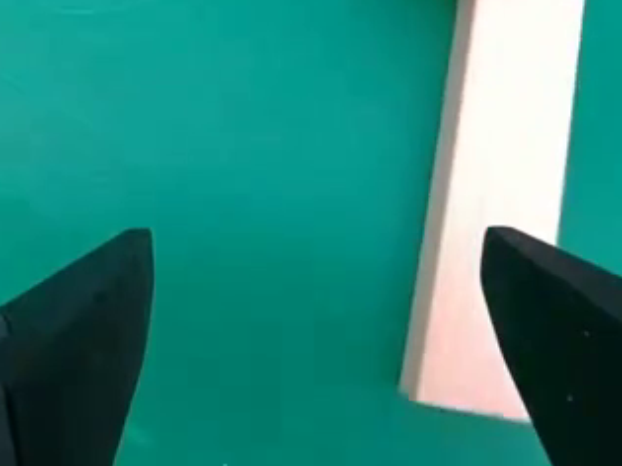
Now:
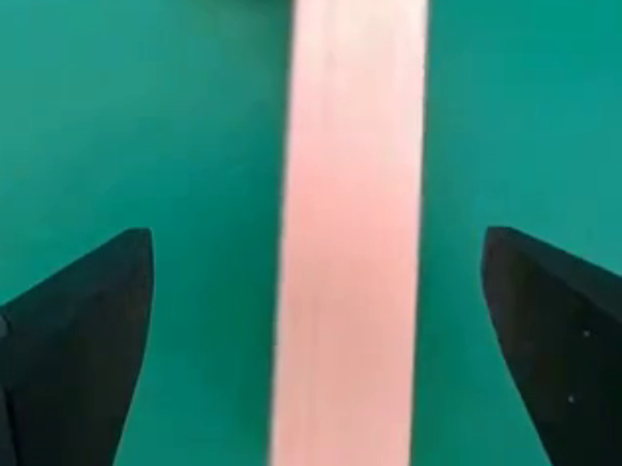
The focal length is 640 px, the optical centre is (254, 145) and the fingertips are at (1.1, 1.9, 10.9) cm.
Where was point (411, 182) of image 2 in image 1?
[557, 170]
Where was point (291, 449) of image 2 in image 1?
[433, 376]
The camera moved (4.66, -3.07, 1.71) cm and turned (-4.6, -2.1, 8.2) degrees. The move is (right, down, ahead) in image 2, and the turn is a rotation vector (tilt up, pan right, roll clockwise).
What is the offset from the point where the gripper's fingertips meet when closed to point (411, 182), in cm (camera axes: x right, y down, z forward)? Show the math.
Match in image 1: (557, 170)
Lens distortion: small
Corrected for the turn = (557, 170) rotated by (4.6, 2.1, -8.2) degrees = (584, 73)
Disparity in x = 584 - 411 = 173 px
Pixels from centre = 584 - 254 = 330 px
Depth = (focal length * move right - pixels from centre * move ahead) / disparity = (640 * 4.66 - 330 * 1.71) / 173 = (2982.4 - 564.3) / 173 = 2418.1 / 173 = 14.0 cm
Right of the camera = (x - centre x) * depth / focal length = (411 - 254) * 14.0 / 640 = 3.4 cm
Down from the camera = (y - centre y) * depth / focal length = (182 - 145) * 14.0 / 640 = 0.8 cm
Offset = (right, down, depth) - fingertips = (3.4, 0.8, 14.0) - (1.1, 1.9, 10.9) = (2.3, -1.1, 3.1) cm
Between the fingers? no
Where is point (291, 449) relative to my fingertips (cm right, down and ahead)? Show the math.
Match in image 1: (433, 376)
Lens distortion: small
Corrected for the turn = (433, 376) rotated by (4.6, 2.1, -8.2) degrees = (481, 293)
Disparity in x = 481 - 291 = 190 px
Pixels from centre = 481 - 254 = 227 px
Depth = (focal length * move right - pixels from centre * move ahead) / disparity = (640 * 4.66 - 227 * 1.71) / 190 = (2982.4 - 388.17) / 190 = 2594.23 / 190 = 13.7 cm
Right of the camera = (x - centre x) * depth / focal length = (291 - 254) * 13.7 / 640 = 0.8 cm
Down from the camera = (y - centre y) * depth / focal length = (449 - 145) * 13.7 / 640 = 6.5 cm
Offset = (right, down, depth) - fingertips = (0.8, 6.5, 13.7) - (1.1, 1.9, 10.9) = (-0.3, 4.6, 2.8) cm
Between the fingers? no
